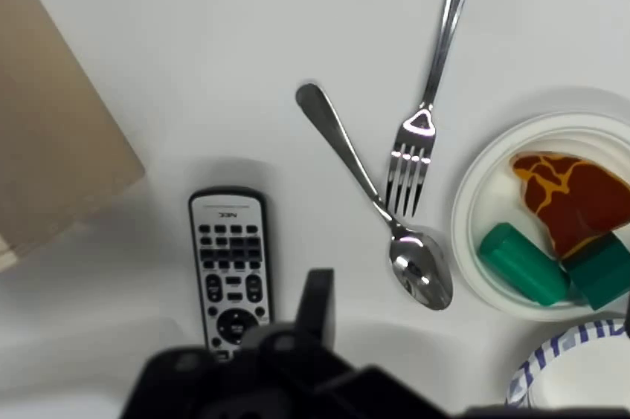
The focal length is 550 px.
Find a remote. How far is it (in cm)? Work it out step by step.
Pixel: (232, 274)
Edges: (197, 274), (267, 267)
Apparent size = √((267 - 197)² + (274 - 267)²) = 70 px
True size ≈ 4.9 cm
Distance = focal length × true size / apparent size = 550 × 4.9 / 70 = 38.5 cm
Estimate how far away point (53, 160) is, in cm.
28.5
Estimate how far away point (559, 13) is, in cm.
33.4
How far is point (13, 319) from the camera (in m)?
0.410
